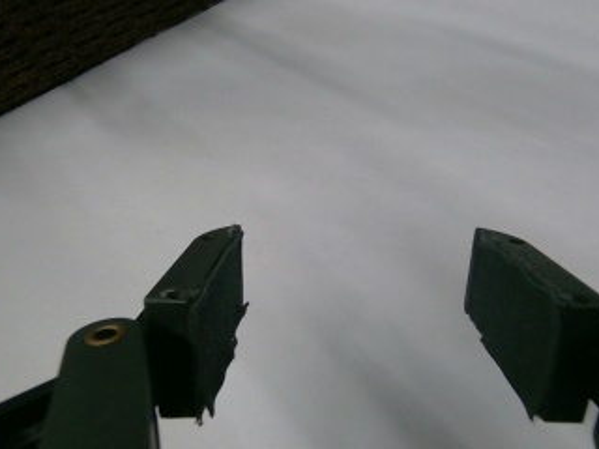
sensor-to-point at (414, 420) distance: 142 millimetres.
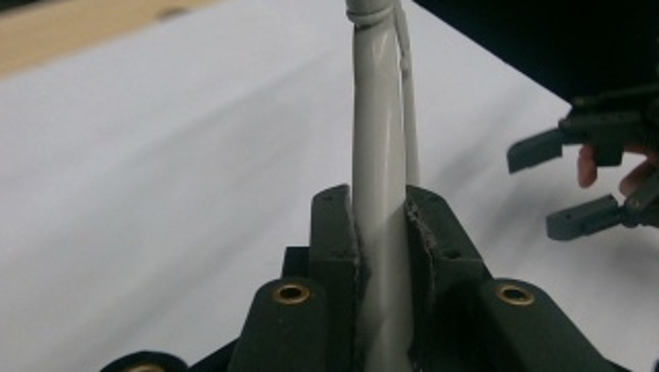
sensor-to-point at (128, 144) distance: 333 millimetres.
